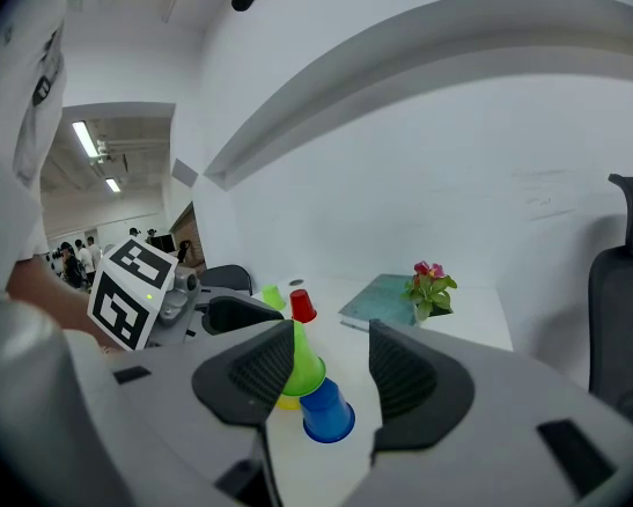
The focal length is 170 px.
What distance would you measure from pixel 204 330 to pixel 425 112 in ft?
2.062

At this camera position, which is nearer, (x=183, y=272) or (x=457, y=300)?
(x=183, y=272)

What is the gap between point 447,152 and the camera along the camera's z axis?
1.112 feet

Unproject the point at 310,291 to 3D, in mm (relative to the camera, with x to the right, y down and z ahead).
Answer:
(-22, 141, 653)

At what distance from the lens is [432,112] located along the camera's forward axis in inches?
12.68

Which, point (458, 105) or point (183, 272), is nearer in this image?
point (183, 272)

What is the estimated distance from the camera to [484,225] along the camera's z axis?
33.3cm

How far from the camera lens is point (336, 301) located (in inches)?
21.26

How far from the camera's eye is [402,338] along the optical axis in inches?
3.10

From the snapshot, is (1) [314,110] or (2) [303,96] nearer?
(2) [303,96]

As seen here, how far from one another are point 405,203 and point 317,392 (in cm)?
49.1

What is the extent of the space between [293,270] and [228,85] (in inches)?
41.23

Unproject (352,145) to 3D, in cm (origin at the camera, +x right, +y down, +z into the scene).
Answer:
(11.5, -35.7, 50.6)

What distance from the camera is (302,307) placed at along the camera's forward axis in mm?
463

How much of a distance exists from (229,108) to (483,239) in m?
1.154

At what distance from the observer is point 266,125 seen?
26.19 inches

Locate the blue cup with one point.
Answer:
(328, 412)

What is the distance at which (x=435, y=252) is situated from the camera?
44.2 centimetres
